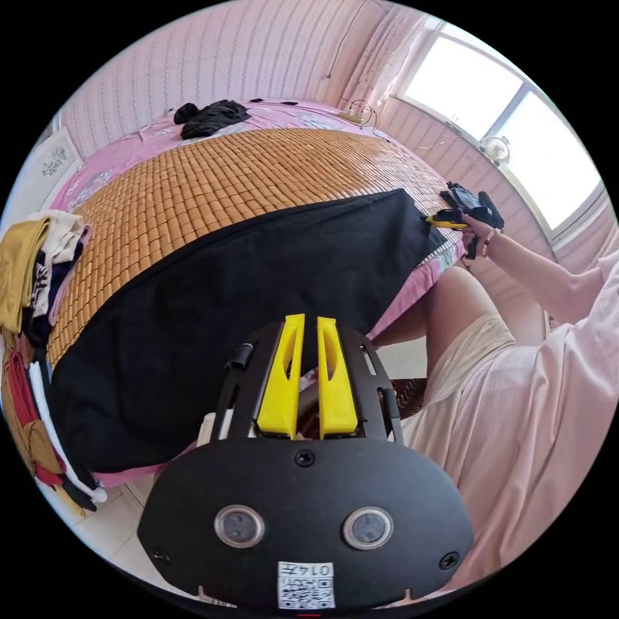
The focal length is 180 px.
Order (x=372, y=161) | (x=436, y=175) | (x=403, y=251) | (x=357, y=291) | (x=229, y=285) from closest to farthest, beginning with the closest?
(x=229, y=285) → (x=357, y=291) → (x=403, y=251) → (x=372, y=161) → (x=436, y=175)

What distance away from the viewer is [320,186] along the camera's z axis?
40.0 cm

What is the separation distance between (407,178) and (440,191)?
0.256 meters

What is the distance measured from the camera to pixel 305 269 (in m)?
0.280

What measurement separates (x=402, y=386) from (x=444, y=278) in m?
0.313

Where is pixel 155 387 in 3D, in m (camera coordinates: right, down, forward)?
(-0.195, 0.090, 0.164)

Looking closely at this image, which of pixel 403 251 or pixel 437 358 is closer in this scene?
pixel 437 358

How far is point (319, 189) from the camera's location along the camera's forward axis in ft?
1.289

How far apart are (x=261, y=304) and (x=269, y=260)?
76 mm

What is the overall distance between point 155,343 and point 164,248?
179 mm

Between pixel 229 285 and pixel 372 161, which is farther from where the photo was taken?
pixel 372 161

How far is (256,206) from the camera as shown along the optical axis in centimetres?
32.1

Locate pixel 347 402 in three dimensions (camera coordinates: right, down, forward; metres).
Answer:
(0.014, 0.036, 0.069)

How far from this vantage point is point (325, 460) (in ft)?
0.147

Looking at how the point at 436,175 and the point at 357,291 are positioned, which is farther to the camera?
the point at 436,175

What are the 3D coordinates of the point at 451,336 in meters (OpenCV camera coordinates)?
(0.280, 0.042, 0.300)

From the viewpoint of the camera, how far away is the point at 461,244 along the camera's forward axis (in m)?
0.509

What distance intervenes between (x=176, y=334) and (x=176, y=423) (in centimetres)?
11.7

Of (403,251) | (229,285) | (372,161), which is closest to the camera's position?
(229,285)

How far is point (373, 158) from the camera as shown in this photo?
1.879 feet

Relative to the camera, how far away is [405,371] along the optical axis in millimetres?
844

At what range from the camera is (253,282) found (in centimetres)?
25.1

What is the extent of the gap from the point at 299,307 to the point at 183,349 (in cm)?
16.6
